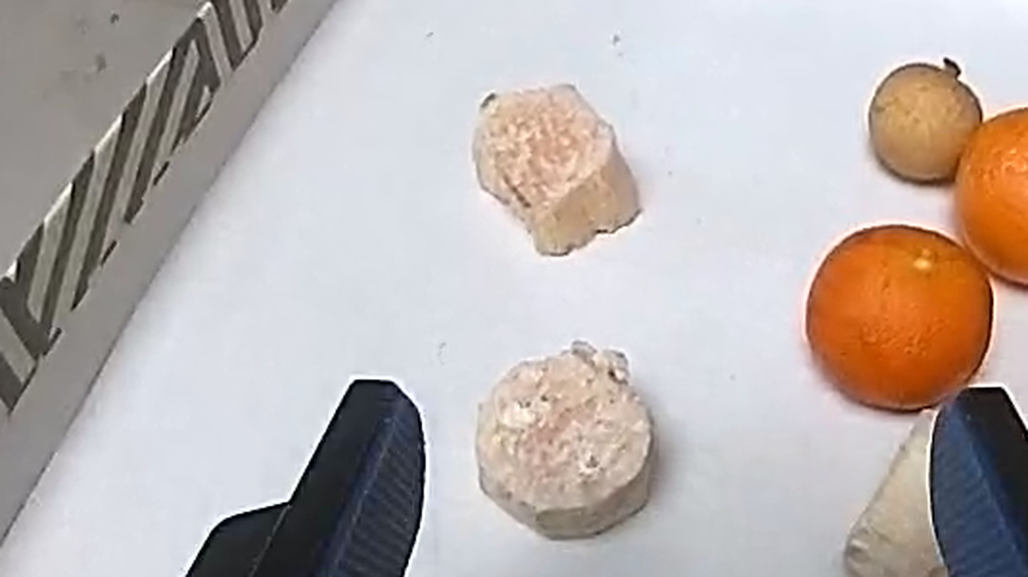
**Question:** Would the centre of the photo get closer to the light brown round fruit located at (927, 114) if the light brown round fruit located at (927, 114) were nudged slightly rightward?
**Answer:** no

**Question:** After rotating the image 180 degrees, would the small orange located at (894, 313) be shown lower than the light brown round fruit located at (927, 114)?
**Answer:** no

**Question:** If the image were displayed upside down on a monitor, which of the small orange located at (894, 313) or the light brown round fruit located at (927, 114) would a viewer see further up the screen?
**Answer:** the small orange

